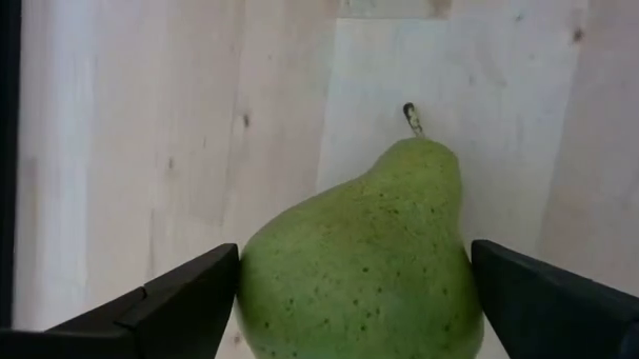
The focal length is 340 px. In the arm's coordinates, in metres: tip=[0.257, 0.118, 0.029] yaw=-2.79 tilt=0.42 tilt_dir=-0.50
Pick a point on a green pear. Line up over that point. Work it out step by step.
Green pear: at (361, 262)
Spot straight below the gripper: (352, 252)
Gap right in the picture ≈ 0.006 m
Gap up in the picture ≈ 0.003 m
Picture right, in the arm's axes = (cos(yaw), sin(yaw)) = (cos(-2.79), sin(-2.79)) = (-0.939, -0.344)
Picture up, in the arm's axes = (-sin(yaw), cos(yaw)) = (0.344, -0.939)
Move = gap right × picture right + gap up × picture up = 0.006 × (-0.939, -0.344) + 0.003 × (0.344, -0.939) = (-0.005, -0.005) m
Target = tip + move = (0.257, 0.118) + (-0.005, -0.005) = (0.252, 0.113) m
Length of the move = √((-0.005)² + (-0.005)²) = 0.007 m
Lined up before moving (within 0.02 m)? 0.007 < 0.02, so yes
